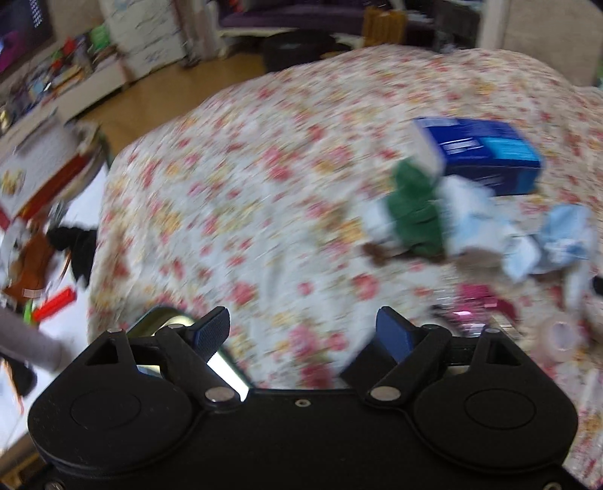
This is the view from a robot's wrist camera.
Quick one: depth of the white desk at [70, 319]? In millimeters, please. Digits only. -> 321
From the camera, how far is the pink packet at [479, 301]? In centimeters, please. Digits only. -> 18.7
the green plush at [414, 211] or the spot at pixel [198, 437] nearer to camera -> spot at pixel [198, 437]
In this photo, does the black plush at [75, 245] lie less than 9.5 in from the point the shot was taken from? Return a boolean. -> False
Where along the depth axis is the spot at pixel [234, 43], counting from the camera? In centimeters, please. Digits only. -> 171.2
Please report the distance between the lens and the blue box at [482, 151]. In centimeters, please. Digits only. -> 24.7
